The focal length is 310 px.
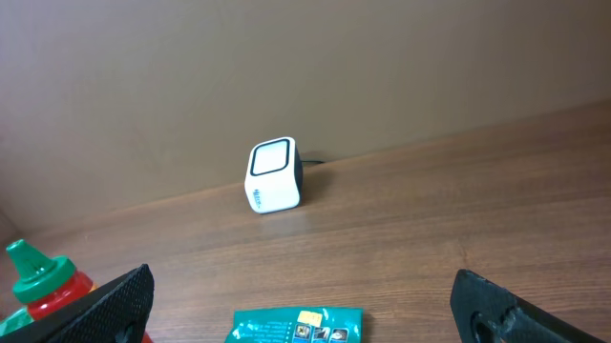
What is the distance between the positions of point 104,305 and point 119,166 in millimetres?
761

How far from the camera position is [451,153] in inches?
20.26

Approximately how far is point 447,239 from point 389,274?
80 millimetres

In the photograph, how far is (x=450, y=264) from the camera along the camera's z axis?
317mm

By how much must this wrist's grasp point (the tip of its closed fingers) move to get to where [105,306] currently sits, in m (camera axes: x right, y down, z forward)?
(-0.046, -0.003, -0.022)

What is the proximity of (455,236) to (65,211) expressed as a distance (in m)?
0.941

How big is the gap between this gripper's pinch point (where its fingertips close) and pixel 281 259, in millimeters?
327

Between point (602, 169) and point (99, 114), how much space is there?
86.5 centimetres

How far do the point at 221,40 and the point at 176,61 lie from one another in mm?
104

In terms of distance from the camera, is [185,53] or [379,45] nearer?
[379,45]

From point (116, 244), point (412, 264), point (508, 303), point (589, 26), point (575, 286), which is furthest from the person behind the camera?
point (116, 244)

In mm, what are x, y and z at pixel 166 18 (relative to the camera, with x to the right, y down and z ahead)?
(-244, -274, 553)

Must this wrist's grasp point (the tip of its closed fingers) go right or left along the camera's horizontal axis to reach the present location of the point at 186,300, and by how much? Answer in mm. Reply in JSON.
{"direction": "left", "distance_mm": 148}

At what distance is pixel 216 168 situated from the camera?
0.688m

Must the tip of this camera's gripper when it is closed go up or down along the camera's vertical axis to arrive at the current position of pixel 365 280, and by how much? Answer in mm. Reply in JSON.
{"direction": "down", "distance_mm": 84}

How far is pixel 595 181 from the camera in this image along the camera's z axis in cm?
35.5

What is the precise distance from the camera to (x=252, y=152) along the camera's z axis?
574 mm

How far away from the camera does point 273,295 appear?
1.168 feet

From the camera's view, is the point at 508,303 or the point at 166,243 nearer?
the point at 508,303

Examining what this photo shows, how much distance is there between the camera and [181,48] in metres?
0.574

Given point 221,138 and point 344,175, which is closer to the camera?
point 344,175

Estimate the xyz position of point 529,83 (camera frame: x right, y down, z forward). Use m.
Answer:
(0.381, -0.147, 0.516)

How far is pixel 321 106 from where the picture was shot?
588mm

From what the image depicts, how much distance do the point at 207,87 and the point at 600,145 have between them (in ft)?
2.061

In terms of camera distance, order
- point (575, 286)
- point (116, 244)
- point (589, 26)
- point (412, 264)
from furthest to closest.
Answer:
point (116, 244) → point (589, 26) → point (412, 264) → point (575, 286)

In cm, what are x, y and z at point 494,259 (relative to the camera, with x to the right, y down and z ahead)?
(19.0, 8.8, 30.4)

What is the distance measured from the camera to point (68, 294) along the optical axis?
246 millimetres
